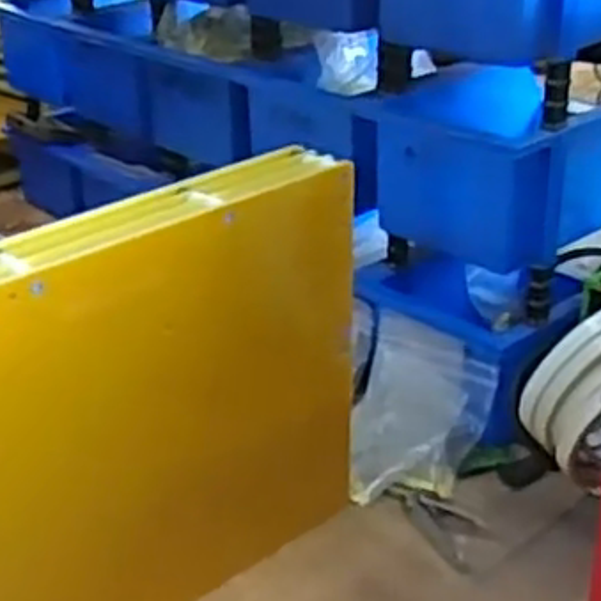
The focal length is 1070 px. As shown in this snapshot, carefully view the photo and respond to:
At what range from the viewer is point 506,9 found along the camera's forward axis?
1.688 ft

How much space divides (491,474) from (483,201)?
0.16 m

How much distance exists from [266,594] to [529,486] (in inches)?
6.62

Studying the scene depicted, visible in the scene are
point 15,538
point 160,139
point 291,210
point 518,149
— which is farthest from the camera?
point 160,139

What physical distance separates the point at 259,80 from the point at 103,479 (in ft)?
1.02

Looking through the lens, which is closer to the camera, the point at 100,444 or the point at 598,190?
the point at 100,444

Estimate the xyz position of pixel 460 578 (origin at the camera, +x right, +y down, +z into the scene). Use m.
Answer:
(0.077, 0.134, 0.520)

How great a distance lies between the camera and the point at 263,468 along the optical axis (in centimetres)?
52.4

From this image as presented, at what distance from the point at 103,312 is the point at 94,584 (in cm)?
13.3

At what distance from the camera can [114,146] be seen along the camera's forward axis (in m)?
0.89

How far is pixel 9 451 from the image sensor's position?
0.41 meters

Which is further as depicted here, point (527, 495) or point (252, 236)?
point (527, 495)

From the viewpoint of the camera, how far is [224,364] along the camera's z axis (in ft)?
1.59

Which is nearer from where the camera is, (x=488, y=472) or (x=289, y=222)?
(x=289, y=222)

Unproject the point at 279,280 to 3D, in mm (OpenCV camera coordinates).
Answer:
(-10, -9, 487)

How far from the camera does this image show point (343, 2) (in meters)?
0.59

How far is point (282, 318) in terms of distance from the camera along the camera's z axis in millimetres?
499

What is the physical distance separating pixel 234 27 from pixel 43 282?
39.2 cm

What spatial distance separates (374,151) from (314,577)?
0.24 meters

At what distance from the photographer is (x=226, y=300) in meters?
0.47

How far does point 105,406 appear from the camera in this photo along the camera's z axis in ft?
1.45

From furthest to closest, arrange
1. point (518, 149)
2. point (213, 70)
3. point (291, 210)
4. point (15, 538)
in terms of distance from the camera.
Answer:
point (213, 70) > point (518, 149) > point (291, 210) > point (15, 538)

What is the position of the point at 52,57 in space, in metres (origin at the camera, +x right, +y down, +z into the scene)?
(-0.202, -0.198, 0.856)
